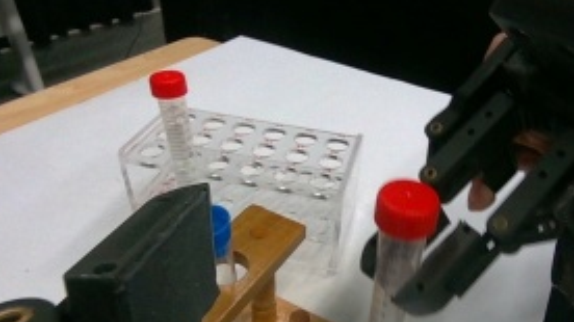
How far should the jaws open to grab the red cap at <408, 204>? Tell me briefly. Just about 2.1 cm.
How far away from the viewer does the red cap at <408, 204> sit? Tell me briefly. I'd say 14.8 cm.
